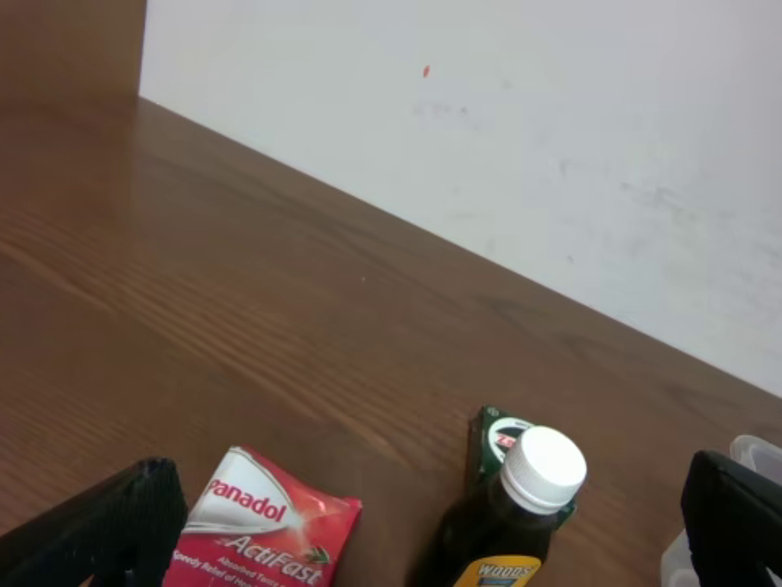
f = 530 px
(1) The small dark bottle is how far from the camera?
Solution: ~217 mm
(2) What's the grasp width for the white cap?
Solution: ~29 mm
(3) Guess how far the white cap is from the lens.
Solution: ~204 mm
